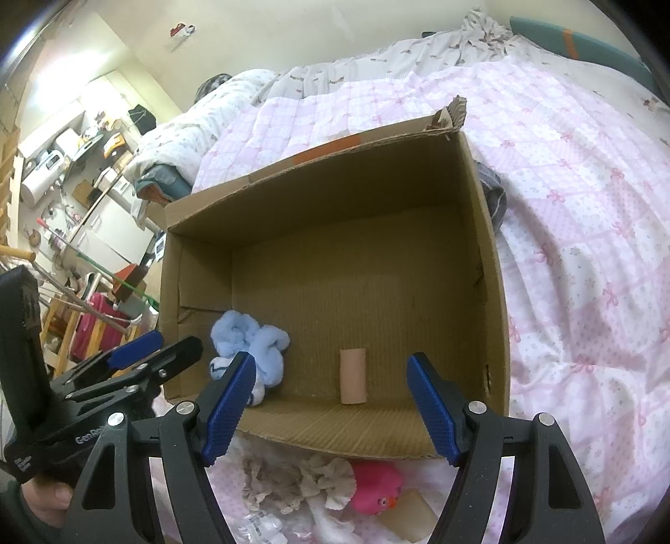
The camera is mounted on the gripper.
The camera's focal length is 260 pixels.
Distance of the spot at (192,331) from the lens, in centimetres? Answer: 24.6 centimetres
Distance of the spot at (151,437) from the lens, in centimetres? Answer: 5.8 centimetres
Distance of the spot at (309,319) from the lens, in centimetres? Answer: 25.4 centimetres
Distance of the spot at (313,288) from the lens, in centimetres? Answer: 25.8 centimetres
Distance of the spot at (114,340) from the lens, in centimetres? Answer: 117.1 centimetres
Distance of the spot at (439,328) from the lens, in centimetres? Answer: 20.1 centimetres
